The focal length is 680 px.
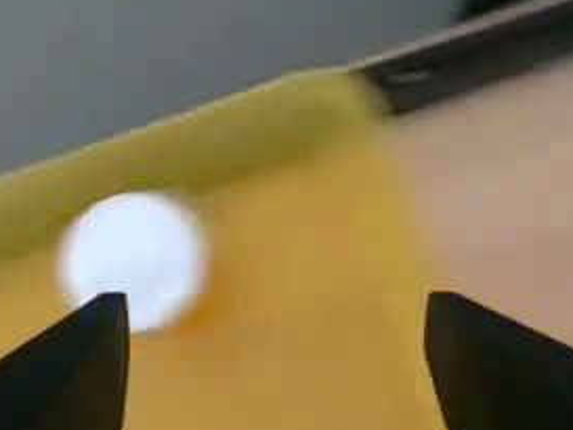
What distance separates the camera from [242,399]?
26.4 cm

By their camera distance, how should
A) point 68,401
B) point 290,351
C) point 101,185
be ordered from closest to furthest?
point 68,401 < point 101,185 < point 290,351

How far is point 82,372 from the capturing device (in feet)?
0.260

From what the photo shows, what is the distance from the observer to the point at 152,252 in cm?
20.8

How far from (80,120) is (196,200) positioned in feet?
2.767

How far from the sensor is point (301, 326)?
27.0 centimetres

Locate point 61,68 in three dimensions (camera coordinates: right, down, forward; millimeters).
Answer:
(-371, -242, 1084)

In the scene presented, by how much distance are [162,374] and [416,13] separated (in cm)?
91.1

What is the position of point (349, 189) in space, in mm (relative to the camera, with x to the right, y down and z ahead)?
(24, -10, 281)

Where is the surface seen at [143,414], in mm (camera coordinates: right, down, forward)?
(-57, 78, 264)

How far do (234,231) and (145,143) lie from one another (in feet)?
0.225

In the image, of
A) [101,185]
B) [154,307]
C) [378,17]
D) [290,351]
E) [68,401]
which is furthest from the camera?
[378,17]

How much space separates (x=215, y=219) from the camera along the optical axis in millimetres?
280

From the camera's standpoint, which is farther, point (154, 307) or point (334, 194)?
point (334, 194)

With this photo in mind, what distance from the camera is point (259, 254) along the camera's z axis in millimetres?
276

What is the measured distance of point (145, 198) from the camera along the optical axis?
0.212 metres

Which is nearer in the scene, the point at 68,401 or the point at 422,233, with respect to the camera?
the point at 68,401

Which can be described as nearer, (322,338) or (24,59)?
(322,338)

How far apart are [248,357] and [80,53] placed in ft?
3.086

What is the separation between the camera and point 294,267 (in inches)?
10.81

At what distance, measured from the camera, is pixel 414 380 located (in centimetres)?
26.4

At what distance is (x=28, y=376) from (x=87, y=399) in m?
0.010

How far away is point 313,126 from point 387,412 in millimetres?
111
